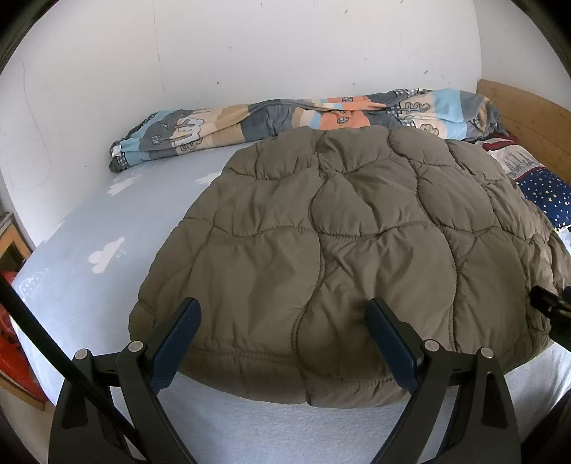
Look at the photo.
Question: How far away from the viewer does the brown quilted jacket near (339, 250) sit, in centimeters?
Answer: Approximately 14.2 centimeters

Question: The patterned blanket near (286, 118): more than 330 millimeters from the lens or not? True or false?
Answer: True

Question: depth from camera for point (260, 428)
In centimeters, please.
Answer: Approximately 12.5 centimeters

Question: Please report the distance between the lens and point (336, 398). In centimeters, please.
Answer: Approximately 9.8 centimeters

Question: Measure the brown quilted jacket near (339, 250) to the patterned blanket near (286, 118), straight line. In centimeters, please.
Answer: Approximately 67.0 centimeters

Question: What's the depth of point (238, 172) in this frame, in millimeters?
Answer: Approximately 266 millimeters

